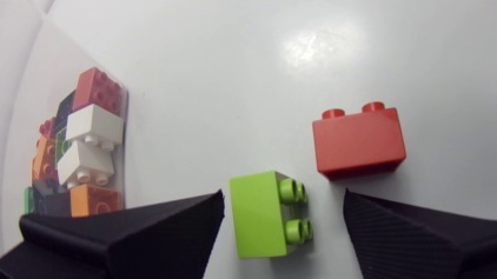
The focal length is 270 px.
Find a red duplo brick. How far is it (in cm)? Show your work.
Pixel: (359, 144)
Endpoints: (315, 147), (402, 132)
Span in pixels = sqrt((402 - 315)^2 + (147 - 132)^2) = 88 px
Physical span: about 3.1 cm
Depth = focal length * physical span / span in pixels = 270 * 3.1 / 88 = 9.5 cm
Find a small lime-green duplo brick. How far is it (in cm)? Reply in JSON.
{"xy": [266, 214], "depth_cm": 9.1}
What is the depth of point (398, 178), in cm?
10.9
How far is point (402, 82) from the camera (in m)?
0.12
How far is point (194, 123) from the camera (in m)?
0.15
